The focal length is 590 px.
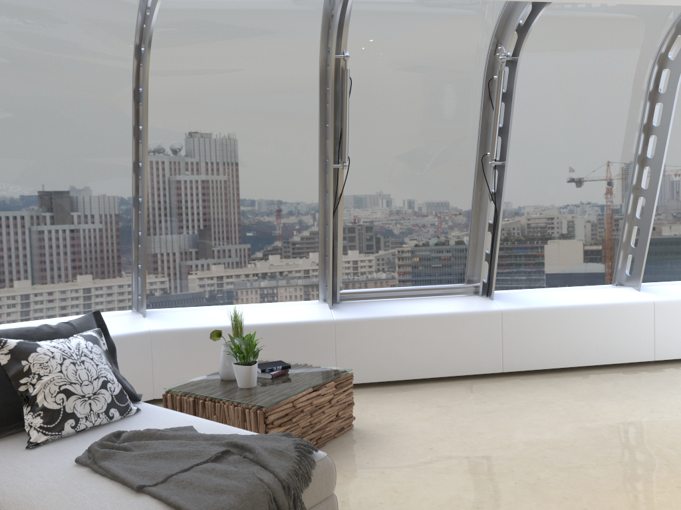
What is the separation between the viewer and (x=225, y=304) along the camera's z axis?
18.0ft

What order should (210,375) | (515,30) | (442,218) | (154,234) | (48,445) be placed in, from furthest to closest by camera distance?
(442,218) → (154,234) → (515,30) → (210,375) → (48,445)

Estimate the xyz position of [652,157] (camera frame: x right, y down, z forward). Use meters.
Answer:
(3.01, -0.95, 5.71)

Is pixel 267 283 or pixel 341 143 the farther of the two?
pixel 267 283

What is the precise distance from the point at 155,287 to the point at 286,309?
3.95 feet

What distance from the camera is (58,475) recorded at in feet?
7.96

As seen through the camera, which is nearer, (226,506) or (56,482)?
(226,506)

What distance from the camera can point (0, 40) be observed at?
4038 mm

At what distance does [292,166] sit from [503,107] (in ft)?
6.39

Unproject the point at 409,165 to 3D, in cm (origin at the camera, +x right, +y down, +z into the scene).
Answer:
(63, -81, 534)

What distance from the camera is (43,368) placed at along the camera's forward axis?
9.59 feet

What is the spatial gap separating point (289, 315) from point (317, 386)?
4.53 feet

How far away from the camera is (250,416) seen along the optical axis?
3.45 metres

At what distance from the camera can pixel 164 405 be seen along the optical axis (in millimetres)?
3847

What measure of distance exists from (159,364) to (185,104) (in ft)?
7.10

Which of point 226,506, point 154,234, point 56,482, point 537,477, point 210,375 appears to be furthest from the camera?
point 154,234

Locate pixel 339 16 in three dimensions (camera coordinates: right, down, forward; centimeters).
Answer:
(-1, -175, 430)

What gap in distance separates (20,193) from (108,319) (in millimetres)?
1220

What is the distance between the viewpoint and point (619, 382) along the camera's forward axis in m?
5.12

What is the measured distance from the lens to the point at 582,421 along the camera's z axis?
4186 millimetres

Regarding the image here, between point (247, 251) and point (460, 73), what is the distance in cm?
245

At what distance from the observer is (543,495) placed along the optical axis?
121 inches
